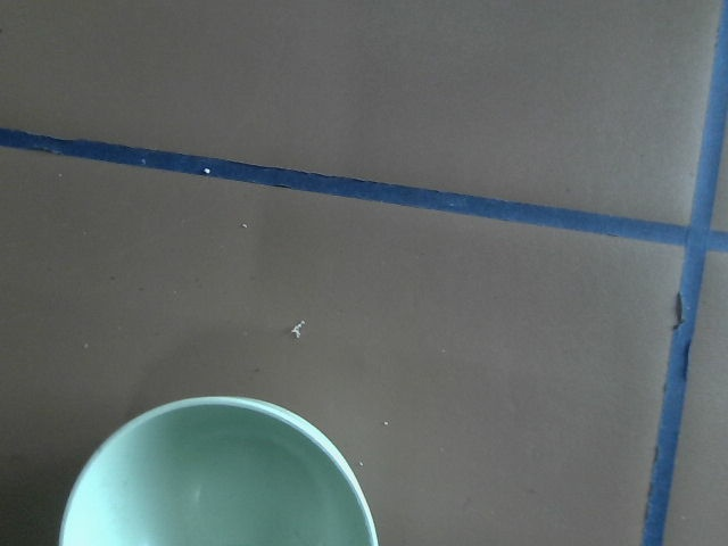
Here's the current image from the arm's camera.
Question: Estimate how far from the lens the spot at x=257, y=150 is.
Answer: About 27.6 centimeters from the camera.

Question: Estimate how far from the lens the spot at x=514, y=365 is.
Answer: About 26.6 centimeters from the camera.

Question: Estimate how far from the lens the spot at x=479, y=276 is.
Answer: About 26.7 centimeters from the camera.

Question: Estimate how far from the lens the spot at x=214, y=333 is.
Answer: About 27.6 centimeters from the camera.

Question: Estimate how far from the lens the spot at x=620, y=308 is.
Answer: About 26.3 centimeters from the camera.

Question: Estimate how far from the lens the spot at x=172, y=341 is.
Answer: About 27.8 centimeters from the camera.

